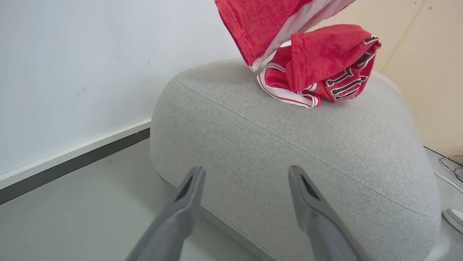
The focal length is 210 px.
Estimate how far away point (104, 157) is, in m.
0.604
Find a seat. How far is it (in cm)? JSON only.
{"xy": [292, 155], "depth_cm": 31.7}
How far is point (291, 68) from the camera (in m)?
0.338
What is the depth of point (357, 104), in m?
0.425
